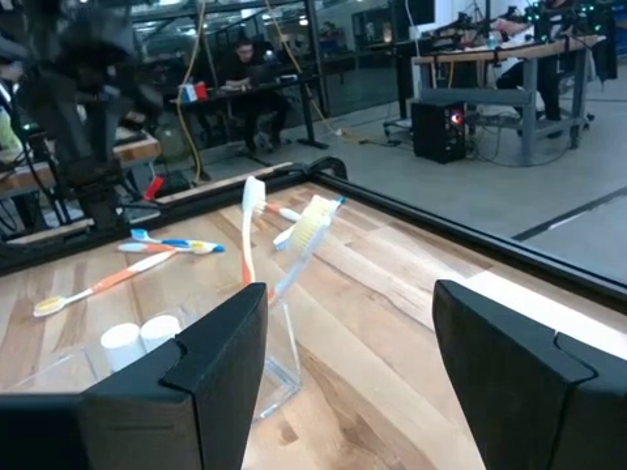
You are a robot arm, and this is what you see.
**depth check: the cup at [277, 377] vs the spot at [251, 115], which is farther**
The spot at [251, 115].

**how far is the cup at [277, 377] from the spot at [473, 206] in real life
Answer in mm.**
2585 millimeters.

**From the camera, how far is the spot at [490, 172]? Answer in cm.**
320.0 centimeters.

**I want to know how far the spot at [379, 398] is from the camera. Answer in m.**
0.303 meters.

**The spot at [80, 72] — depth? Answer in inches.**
16.7 inches.

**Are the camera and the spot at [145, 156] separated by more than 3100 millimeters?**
No.

